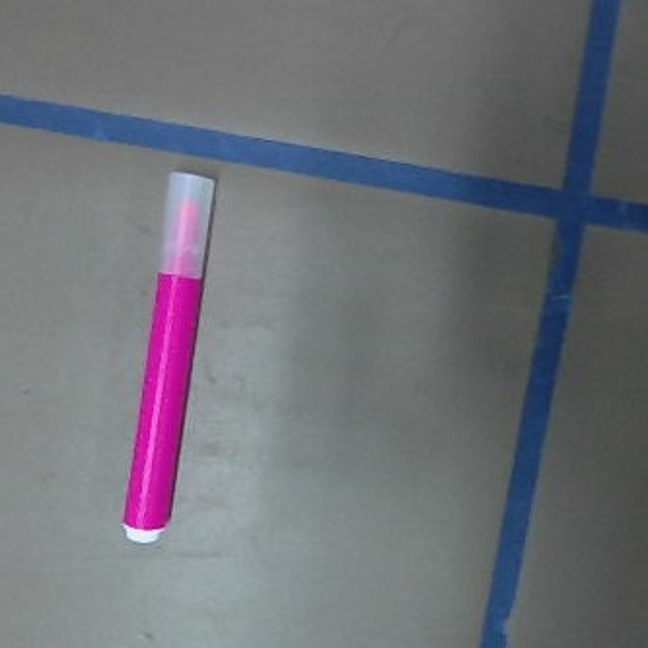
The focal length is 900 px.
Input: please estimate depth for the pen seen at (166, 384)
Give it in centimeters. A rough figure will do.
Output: 33 centimeters.
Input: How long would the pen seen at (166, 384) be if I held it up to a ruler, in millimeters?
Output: 135 millimeters.
